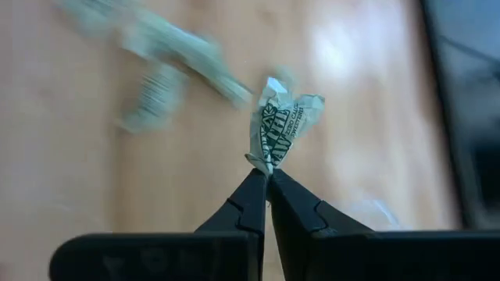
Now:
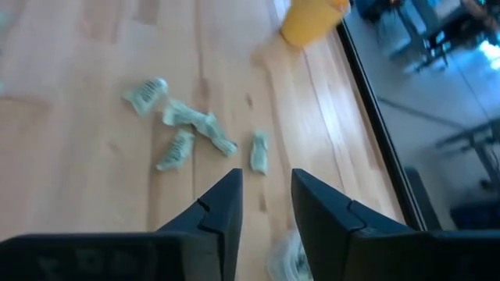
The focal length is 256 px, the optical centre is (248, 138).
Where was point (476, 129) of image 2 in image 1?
out of view
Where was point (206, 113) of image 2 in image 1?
[201, 35]
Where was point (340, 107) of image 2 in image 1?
[387, 29]
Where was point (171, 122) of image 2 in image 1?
[141, 49]
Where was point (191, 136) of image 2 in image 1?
[176, 73]
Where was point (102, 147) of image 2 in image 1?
[23, 95]
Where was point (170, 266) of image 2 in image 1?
on the gripper
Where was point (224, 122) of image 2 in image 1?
[229, 49]
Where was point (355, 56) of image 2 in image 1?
out of view
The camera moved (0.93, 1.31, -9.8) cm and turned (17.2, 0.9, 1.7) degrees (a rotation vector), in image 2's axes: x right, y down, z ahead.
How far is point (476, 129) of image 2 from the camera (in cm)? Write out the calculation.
In image 1: out of view, so can't triangulate
Estimated depth ≈ 277.2 cm
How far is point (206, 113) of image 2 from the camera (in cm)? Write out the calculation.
In image 1: (201, 35)
Lens distortion: small
Corrected for the turn = (201, 35) rotated by (-17.2, -0.9, -1.7) degrees = (198, 118)
Disparity in x = 198 - 206 = -8 px, too small to triangulate
Estimated depth ≈ 31.2 cm
